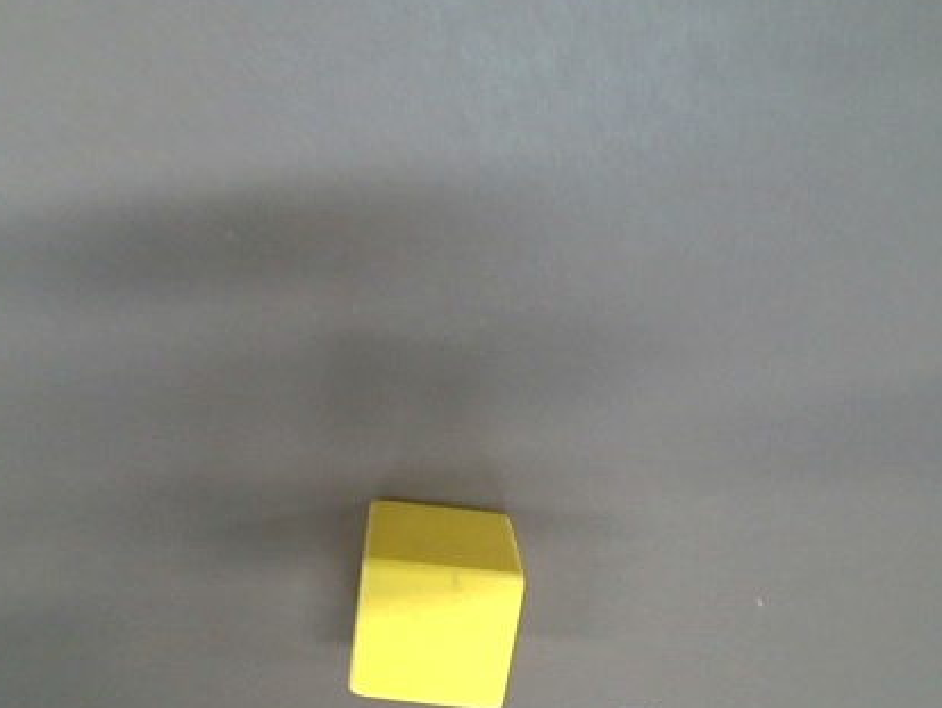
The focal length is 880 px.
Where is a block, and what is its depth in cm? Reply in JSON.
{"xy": [435, 602], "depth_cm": 26.7}
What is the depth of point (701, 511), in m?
0.311
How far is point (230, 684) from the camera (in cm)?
33.3
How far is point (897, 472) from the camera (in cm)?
30.6
